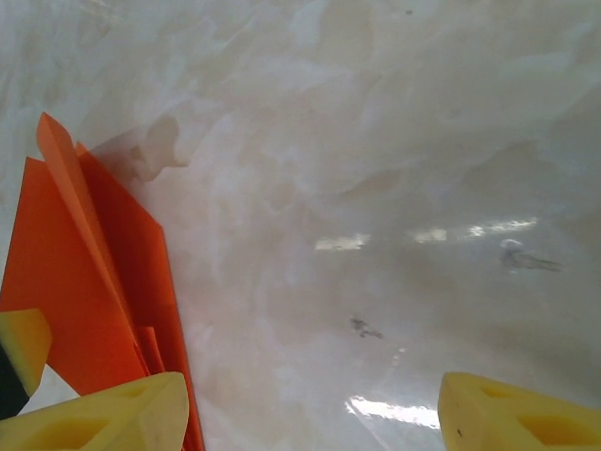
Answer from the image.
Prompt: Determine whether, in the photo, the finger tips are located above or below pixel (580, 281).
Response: The finger tips appear below pixel (580, 281) in the photo.

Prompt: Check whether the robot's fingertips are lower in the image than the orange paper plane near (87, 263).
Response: Yes.

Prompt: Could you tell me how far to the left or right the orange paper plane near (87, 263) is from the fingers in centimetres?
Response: For the orange paper plane: 10.7cm left.

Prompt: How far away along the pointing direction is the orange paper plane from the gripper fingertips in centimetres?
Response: I'd say 9.3cm.

